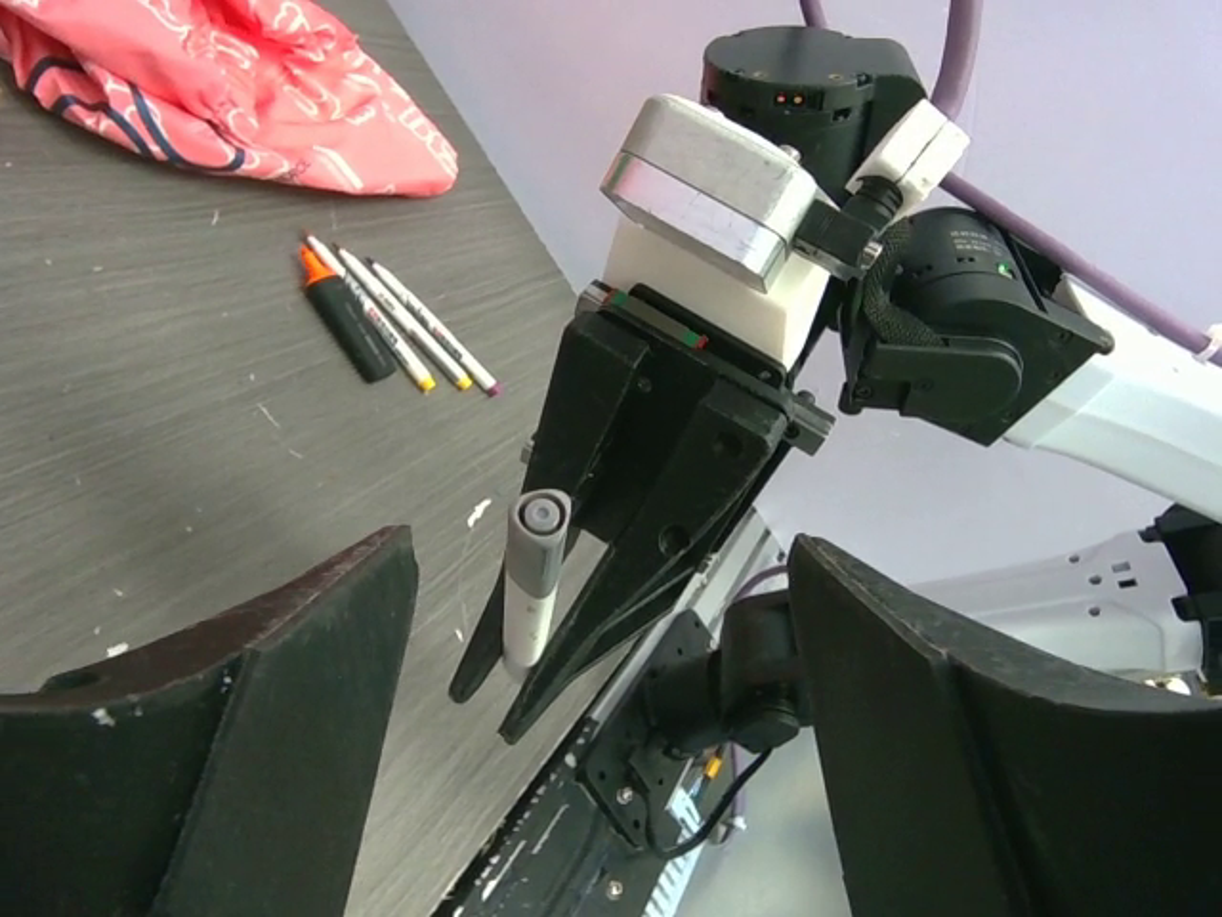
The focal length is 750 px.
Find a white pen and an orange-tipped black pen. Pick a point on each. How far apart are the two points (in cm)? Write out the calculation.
White pen: pixel (375, 287), depth ~ 52.0 cm
Orange-tipped black pen: pixel (329, 295), depth ~ 48.2 cm
Offset across the image ~ 2.2 cm
Depth offset = 52.0 - 48.2 = 3.8 cm
Distance = sqrt(offset across the image**2 + depth offset**2) = sqrt(2.2**2 + 3.8**2) = 4.4 cm
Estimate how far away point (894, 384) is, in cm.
26.4
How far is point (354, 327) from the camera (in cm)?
48.6
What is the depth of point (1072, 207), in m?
0.588
